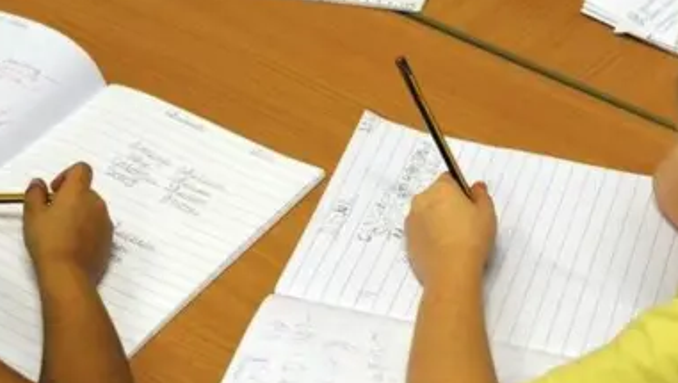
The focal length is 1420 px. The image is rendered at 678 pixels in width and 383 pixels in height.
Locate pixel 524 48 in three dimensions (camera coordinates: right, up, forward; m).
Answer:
(0.15, 0.12, 1.19)

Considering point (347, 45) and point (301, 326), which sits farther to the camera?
point (347, 45)

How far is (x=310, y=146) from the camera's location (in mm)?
1083

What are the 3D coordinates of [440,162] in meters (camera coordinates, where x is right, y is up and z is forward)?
(0.08, 0.02, 1.07)

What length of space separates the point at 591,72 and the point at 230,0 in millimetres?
313

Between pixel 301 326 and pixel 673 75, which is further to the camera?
pixel 673 75

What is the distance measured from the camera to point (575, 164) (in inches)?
42.2

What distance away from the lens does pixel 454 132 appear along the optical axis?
1.10 m

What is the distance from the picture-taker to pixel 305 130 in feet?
3.60

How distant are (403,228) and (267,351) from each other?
0.16 metres

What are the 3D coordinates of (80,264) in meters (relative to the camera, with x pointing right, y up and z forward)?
(-0.17, -0.05, 0.95)

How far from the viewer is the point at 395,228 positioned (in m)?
1.01

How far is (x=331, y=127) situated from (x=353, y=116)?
0.07 ft

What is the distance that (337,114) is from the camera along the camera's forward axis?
1115 millimetres

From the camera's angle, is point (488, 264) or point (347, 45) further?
point (347, 45)

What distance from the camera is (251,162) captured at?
1063 mm

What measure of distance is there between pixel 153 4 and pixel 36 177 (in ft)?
0.79

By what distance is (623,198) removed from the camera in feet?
3.42

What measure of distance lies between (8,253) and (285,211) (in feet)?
0.65

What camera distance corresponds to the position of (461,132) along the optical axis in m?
1.10

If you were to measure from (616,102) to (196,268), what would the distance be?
14.8 inches
